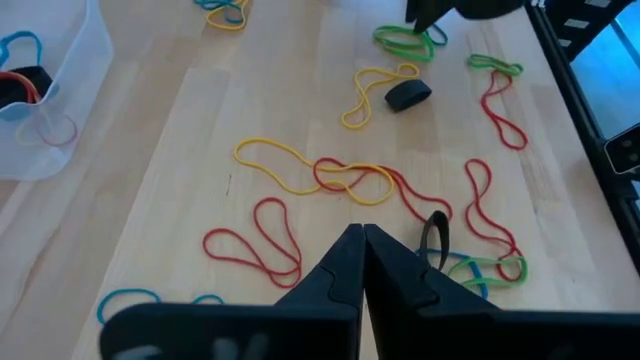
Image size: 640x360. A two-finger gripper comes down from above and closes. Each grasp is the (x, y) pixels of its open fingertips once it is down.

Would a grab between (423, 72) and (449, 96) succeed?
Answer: No

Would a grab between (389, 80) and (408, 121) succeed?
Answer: Yes

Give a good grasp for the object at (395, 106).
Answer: [[389, 86], [414, 113]]

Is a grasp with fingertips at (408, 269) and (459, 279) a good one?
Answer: No

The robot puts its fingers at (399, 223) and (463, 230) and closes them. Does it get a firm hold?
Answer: Yes

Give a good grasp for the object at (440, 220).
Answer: [[407, 236], [456, 243]]

